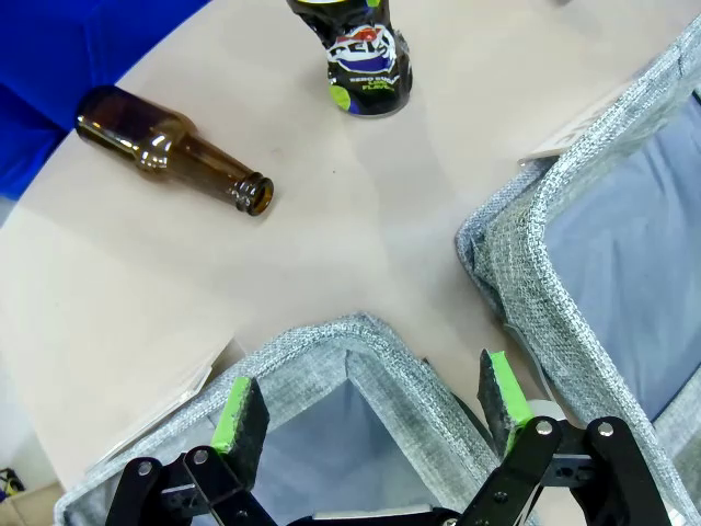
(1) Is the tan table seen at (x=362, y=219) in front of the Bottle bin seen at (x=330, y=341), as seen from the camera?
Solution: No.
(2) the dark Pepsi can seen at (x=367, y=56) or the point at (x=96, y=323) nearer to camera
Answer in a sentence.
Solution: Between the dark Pepsi can seen at (x=367, y=56) and the point at (x=96, y=323), the one closer to the camera is the dark Pepsi can seen at (x=367, y=56).
(3) How far is it from the Bottle bin seen at (x=330, y=341) over to the tan table seen at (x=362, y=219)? Answer in a sentence.
Solution: Taking depth into account, the Bottle bin seen at (x=330, y=341) and the tan table seen at (x=362, y=219) are 97 millimetres apart.
(4) Please determine how far apart the dark Pepsi can seen at (x=367, y=56) and the point at (x=213, y=259) are. Answer in a sentence.
Solution: The dark Pepsi can seen at (x=367, y=56) and the point at (x=213, y=259) are 168 millimetres apart.
